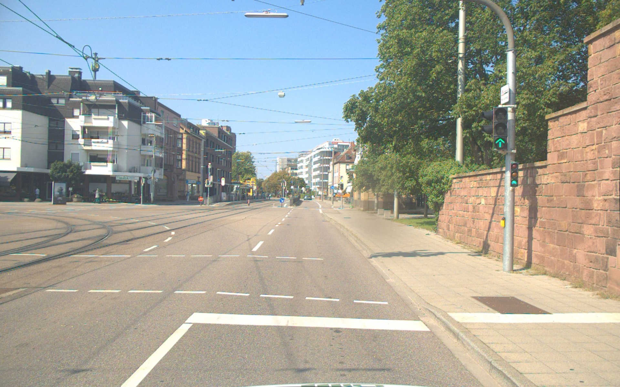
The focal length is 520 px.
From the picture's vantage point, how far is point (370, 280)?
9705 millimetres

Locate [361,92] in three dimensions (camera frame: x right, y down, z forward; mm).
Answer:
(1930, -3917, 21783)

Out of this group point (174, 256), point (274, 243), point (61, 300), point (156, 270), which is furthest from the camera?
point (274, 243)

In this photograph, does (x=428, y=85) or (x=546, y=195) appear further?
(x=428, y=85)

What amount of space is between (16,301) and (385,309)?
5.21 metres

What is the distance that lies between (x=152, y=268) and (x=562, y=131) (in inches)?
328

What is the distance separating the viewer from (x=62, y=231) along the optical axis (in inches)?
808

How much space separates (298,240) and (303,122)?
37.0m

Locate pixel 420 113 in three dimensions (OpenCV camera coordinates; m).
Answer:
(4.50, -3.14, 22.18)

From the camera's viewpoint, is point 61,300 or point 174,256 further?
point 174,256

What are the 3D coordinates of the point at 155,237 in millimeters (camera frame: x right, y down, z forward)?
(-5675, 1589, 18542)

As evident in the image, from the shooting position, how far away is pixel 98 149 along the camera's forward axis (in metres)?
64.5

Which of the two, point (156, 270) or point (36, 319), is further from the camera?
point (156, 270)

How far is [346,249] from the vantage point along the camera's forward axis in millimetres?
15241

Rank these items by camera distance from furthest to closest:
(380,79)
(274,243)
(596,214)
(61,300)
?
1. (380,79)
2. (274,243)
3. (596,214)
4. (61,300)

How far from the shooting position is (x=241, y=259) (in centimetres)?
1193

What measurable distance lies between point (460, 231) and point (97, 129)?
2370 inches

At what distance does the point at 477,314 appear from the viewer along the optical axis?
645 centimetres

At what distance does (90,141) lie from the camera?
212 ft

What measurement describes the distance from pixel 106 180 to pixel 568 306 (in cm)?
6723

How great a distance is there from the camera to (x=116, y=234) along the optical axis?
63.0 feet

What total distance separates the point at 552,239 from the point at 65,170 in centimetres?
6094

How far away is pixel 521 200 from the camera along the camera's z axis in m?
11.6
